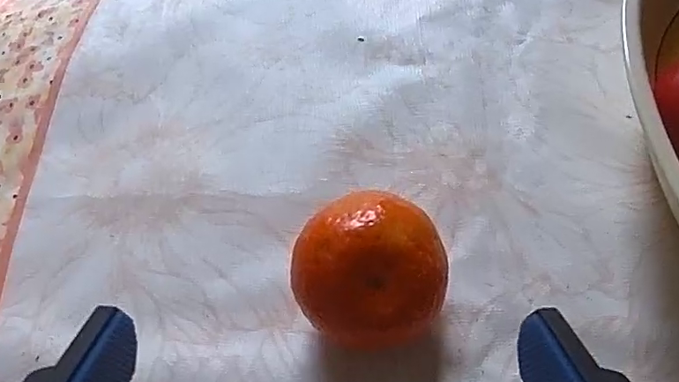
Q1. Is the tangerine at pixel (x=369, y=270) more than 8 centimeters in width? Format: JSON
A1. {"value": false}

Q2. Left or right: in which direction does the fruit bowl at pixel (x=677, y=11) need to move to be horizontally centred, with the camera kept still? Format: JSON
A2. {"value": "left"}

Q3. Ignoring left and right, is the tangerine up or down from the fruit bowl at pixel (x=677, y=11) in the picture? Format: JSON
A3. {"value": "down"}

Q4. Relative to the fruit bowl at pixel (x=677, y=11), tell me if the tangerine is right or left in the image. Format: JSON
A4. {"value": "left"}

